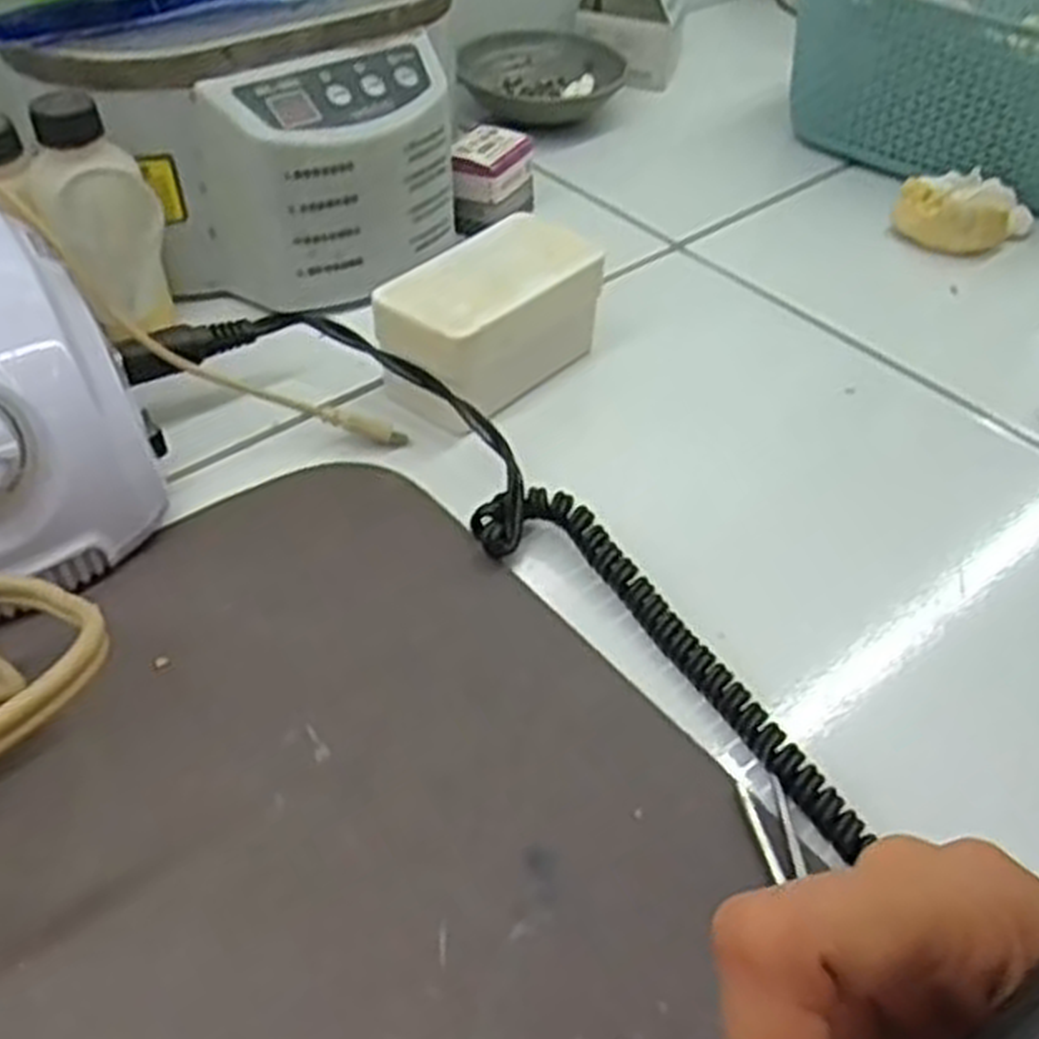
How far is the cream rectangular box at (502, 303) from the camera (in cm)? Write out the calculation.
Edge pixels: (402, 358), (598, 248)
True span ~ 8.2 cm
Span in the image = sqrt((598 - 402)**2 + (358 - 248)**2) = 225 px
Focal length ~ 1110 px
Distance from the camera = focal length * true span / span in the image = 1110 * 8.2 / 225 = 40.5 cm
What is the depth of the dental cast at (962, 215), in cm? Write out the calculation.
Edge pixels: (891, 217), (1034, 217)
True span ~ 6.6 cm
Span in the image = 1034 - 891 = 143 px
Distance from the camera = focal length * true span / span in the image = 1110 * 6.6 / 143 = 51.2 cm
